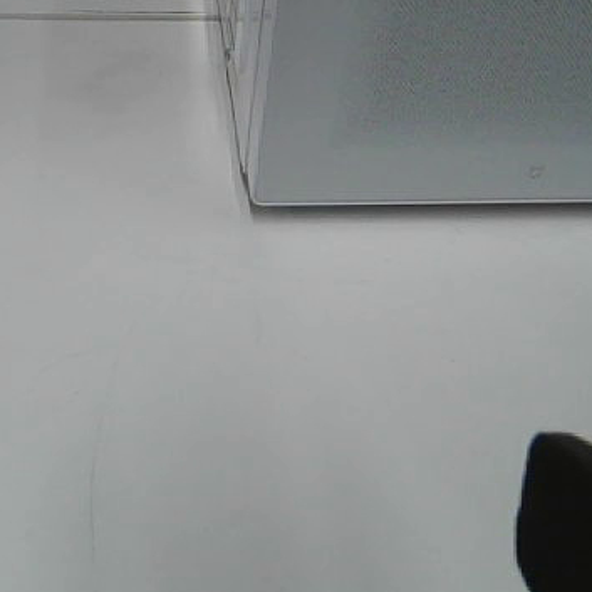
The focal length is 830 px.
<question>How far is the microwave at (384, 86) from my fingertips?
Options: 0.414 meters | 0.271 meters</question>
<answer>0.414 meters</answer>
